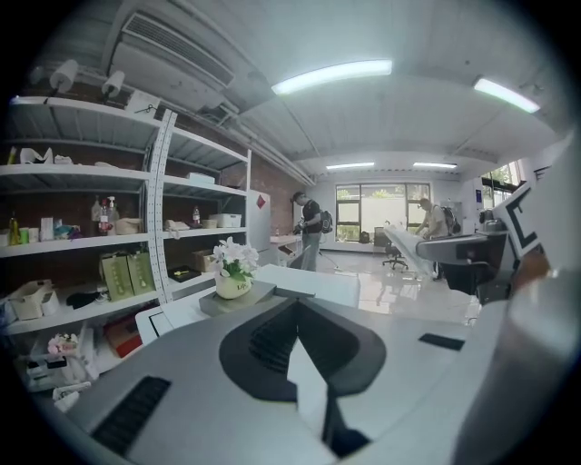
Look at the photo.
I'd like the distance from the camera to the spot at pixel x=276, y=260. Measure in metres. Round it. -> 2.5
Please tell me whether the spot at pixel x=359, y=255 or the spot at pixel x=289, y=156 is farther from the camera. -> spot at pixel x=359, y=255
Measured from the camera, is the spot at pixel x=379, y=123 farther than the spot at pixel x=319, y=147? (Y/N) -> N
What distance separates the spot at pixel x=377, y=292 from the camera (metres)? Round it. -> 2.0
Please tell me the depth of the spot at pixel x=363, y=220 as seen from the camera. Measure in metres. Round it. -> 4.6
